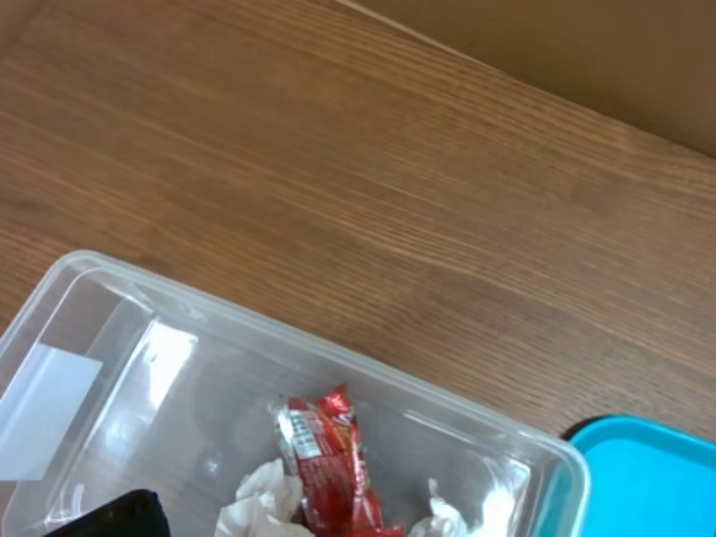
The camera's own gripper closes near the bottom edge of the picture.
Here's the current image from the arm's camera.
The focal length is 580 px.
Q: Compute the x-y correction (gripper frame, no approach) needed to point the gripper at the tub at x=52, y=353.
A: left: 22.8 centimeters, down: 9.2 centimeters
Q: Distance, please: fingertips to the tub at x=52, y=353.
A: approx 32.8 centimeters
